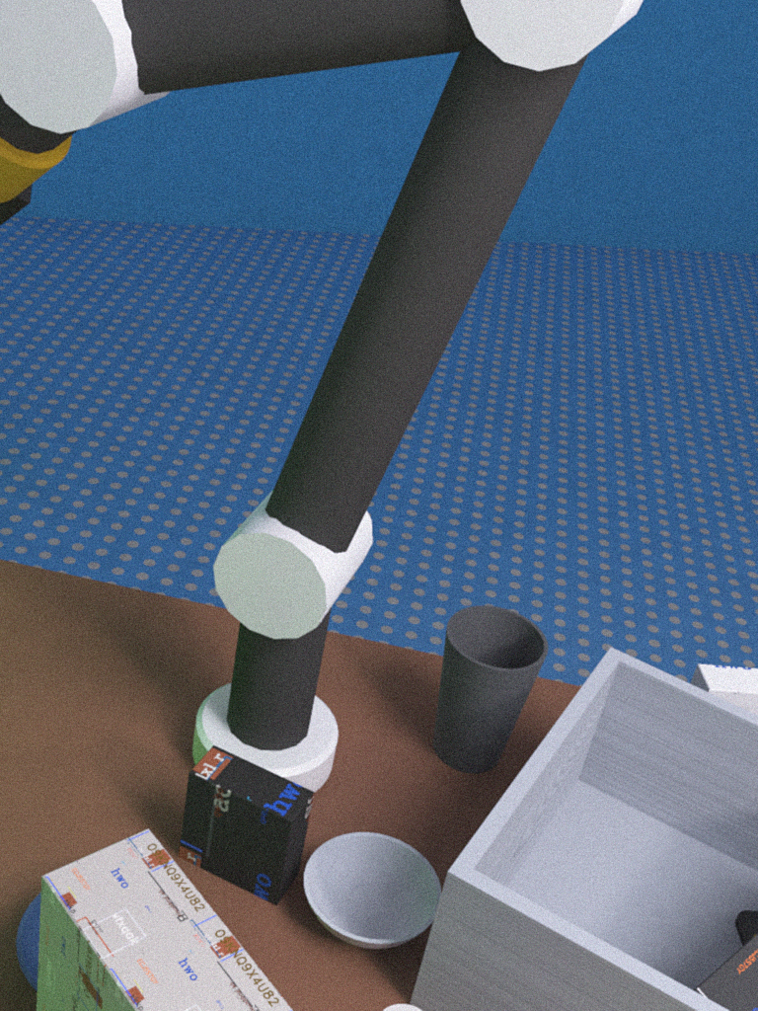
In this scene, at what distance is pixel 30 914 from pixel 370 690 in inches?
13.52

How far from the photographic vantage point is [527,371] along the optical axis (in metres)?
3.672

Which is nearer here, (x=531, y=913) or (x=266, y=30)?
(x=266, y=30)

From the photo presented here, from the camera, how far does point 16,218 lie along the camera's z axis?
13.081ft

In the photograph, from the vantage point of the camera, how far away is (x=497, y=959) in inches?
28.17

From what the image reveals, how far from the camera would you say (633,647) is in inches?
103.52

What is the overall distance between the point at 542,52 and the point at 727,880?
591mm

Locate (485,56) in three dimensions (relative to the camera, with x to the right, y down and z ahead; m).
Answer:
(0.052, -0.218, 0.617)

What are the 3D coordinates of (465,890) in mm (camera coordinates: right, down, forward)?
(48, 214, 706)

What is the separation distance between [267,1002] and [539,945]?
0.701 ft

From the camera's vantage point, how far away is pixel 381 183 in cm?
430.3

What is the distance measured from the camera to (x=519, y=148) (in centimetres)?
63.9

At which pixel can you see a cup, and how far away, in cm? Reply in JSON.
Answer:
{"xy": [482, 689], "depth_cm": 89.6}

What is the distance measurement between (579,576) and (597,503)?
340 mm

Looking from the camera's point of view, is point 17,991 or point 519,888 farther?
point 519,888

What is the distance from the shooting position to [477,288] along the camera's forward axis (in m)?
4.142

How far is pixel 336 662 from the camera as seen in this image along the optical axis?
1031 mm
